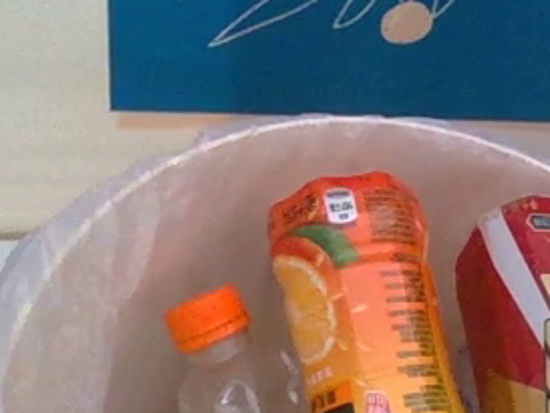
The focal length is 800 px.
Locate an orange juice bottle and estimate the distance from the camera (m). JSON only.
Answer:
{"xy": [381, 379], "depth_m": 0.275}

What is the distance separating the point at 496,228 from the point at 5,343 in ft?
0.557

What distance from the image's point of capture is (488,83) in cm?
57.8

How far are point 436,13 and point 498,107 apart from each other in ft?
0.372

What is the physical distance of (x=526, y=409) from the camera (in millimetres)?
258

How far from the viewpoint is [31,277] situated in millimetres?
257

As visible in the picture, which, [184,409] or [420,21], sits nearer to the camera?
[184,409]

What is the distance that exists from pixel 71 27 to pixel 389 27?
0.200 meters

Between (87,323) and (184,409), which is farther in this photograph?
(184,409)

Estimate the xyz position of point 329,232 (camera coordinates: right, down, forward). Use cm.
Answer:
(2.1, 1.0, 29.7)

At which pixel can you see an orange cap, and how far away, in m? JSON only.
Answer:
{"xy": [208, 319], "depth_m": 0.316}

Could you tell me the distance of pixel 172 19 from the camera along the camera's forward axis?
1.673ft

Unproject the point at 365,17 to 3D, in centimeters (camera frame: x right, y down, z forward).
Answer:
(6.0, -12.5, 52.2)

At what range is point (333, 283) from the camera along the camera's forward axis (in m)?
0.291

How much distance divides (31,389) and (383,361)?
11.2 centimetres

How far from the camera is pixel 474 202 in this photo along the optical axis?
1.159ft

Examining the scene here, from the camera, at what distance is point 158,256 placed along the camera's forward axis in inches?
12.05

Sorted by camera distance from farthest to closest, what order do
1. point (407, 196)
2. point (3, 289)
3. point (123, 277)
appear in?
1. point (407, 196)
2. point (123, 277)
3. point (3, 289)

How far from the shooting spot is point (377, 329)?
0.926 ft
